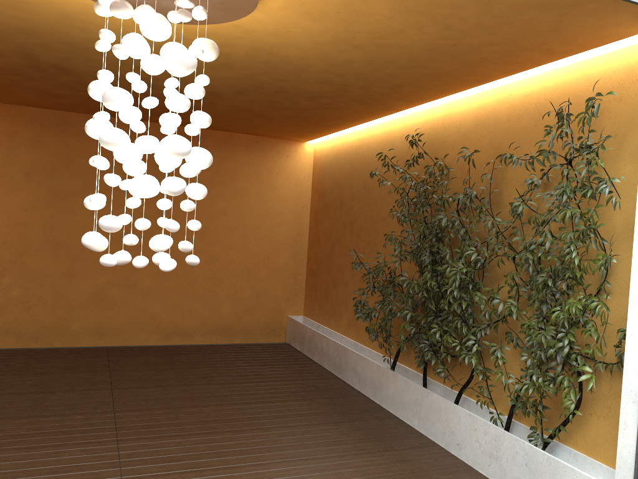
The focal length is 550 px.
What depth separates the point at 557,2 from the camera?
2868mm

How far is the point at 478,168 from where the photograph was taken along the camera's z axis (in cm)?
471

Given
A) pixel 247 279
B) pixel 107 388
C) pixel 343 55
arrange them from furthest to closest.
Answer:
pixel 247 279 → pixel 107 388 → pixel 343 55

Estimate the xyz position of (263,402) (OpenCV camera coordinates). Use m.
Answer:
(-0.54, 1.59, 5.39)

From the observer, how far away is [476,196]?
4.24 meters

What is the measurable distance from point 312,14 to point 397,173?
2.93 meters

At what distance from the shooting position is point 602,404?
347cm

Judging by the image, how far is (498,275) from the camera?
174 inches

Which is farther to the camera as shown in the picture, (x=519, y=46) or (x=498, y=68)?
(x=498, y=68)

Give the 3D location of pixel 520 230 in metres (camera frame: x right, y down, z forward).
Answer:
(1.46, -0.07, 4.01)

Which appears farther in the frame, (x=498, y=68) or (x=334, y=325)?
(x=334, y=325)

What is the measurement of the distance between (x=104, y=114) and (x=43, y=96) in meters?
4.17

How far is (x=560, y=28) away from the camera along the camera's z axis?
10.6 feet

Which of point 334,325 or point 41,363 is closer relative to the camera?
point 41,363

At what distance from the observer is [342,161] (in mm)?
7293

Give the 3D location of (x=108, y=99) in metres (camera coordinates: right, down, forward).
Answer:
(-0.97, -0.64, 2.53)

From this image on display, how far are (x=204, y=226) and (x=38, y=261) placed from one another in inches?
83.1

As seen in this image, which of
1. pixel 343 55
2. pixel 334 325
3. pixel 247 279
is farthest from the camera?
pixel 247 279

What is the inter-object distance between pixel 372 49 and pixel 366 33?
0.30 meters

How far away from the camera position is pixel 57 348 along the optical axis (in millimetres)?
7019

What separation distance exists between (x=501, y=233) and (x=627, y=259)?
101 cm

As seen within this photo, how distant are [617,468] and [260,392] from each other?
348cm

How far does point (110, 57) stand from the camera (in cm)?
442
